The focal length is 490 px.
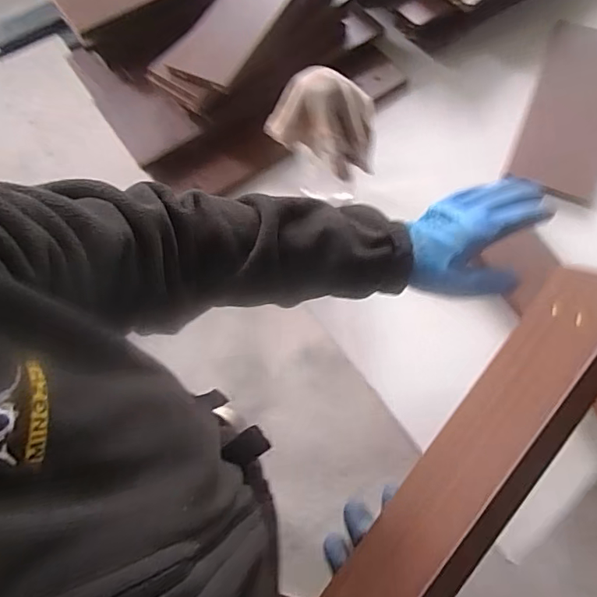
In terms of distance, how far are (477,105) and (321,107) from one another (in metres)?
0.398

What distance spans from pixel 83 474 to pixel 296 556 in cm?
119.0

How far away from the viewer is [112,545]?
0.252m

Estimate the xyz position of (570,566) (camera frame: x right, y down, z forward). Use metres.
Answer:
(0.754, 0.723, 1.377)

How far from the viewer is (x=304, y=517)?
135.1cm

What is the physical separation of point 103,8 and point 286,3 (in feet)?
1.012

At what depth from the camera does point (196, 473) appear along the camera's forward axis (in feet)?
1.078

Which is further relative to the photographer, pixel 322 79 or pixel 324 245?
pixel 322 79

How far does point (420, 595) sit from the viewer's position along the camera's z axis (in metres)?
0.294

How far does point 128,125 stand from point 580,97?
81.7 centimetres

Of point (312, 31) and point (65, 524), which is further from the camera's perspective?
point (312, 31)

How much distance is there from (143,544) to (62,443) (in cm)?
6.4

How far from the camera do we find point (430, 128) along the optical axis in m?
0.820

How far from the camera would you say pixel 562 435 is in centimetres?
27.8

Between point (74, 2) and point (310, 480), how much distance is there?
1203 mm

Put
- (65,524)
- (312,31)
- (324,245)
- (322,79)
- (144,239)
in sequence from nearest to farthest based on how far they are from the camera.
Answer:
1. (65,524)
2. (144,239)
3. (324,245)
4. (322,79)
5. (312,31)

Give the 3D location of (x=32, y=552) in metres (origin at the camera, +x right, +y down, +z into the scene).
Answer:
(-0.105, 0.099, 0.225)

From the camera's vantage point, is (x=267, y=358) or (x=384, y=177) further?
(x=267, y=358)

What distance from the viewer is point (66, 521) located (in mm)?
241

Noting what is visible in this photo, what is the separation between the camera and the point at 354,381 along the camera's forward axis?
1536 millimetres

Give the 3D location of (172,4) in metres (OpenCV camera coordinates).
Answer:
(-0.210, -0.501, 0.801)

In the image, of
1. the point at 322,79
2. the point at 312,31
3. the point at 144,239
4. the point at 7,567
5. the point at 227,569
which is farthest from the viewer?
the point at 312,31

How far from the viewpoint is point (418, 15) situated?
0.823 meters
